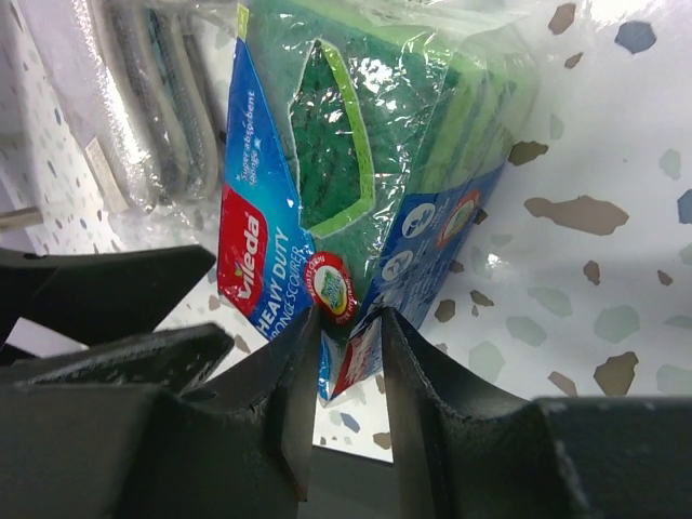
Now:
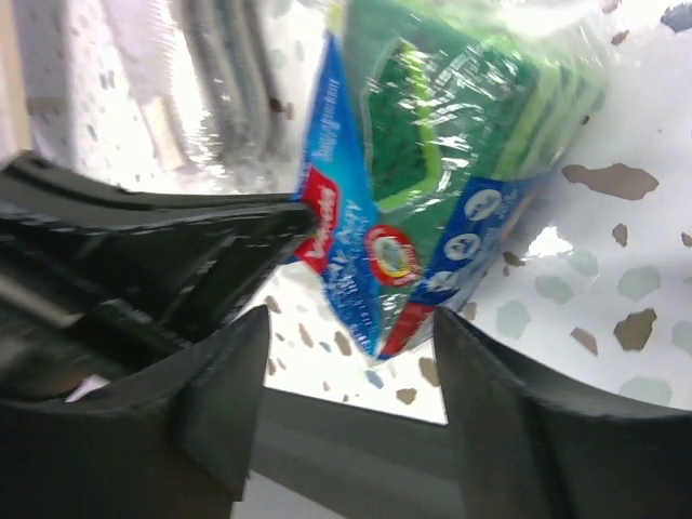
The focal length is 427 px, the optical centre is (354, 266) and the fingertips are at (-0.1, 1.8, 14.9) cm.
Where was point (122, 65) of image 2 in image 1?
[60, 106]
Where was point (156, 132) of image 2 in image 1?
[100, 174]
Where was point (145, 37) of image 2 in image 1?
[78, 76]
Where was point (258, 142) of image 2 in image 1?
[207, 179]
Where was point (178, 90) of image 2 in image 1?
[115, 131]
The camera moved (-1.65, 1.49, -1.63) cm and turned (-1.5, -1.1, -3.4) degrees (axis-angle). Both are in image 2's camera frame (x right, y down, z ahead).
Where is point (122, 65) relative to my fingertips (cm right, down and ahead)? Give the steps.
Same point in image 1: (60, 106)
Lens distortion: small
With the camera's turn undone = (60, 106) rotated by (1.5, 1.1, 3.4) degrees = (79, 78)
Shift in x = 79 - 122 = -43 px
Pixels from centre = 79 - 354 = -275 px
Depth = (focal length × move right - pixels from centre × move ahead) / shift = (427 × (-1.65) - (-275) × (-1.63)) / (-43) = (-704.55 - 448.25) / (-43) = -1152.8 / (-43) = 26.8 cm
Right of the camera ≈ -14.8 cm
Down from the camera ≈ -12.7 cm
From the fingertips = (right, down, depth) - fingertips = (-14.8, -12.7, 26.8) - (-0.1, 1.8, 14.9) = (-14.7, -14.5, 11.9) cm
Is that point where the fingertips would close? no
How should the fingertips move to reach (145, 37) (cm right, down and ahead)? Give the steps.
Same point in image 1: (78, 76)
Lens distortion: small
With the camera's turn undone = (78, 76) rotated by (1.5, 1.1, 3.4) degrees = (98, 49)
Shift in x = 98 - 145 = -47 px
Pixels from centre = 98 - 354 = -256 px
Depth = (focal length × move right - pixels from centre × move ahead) / shift = (427 × (-1.65) - (-256) × (-1.63)) / (-47) = (-704.55 - 417.28) / (-47) = -1121.83 / (-47) = 23.9 cm
Right of the camera ≈ -11.8 cm
Down from the camera ≈ -13.1 cm
From the fingertips = (right, down, depth) - fingertips = (-11.8, -13.1, 23.9) - (-0.1, 1.8, 14.9) = (-11.7, -14.9, 9.0) cm
Is that point where the fingertips would close? no
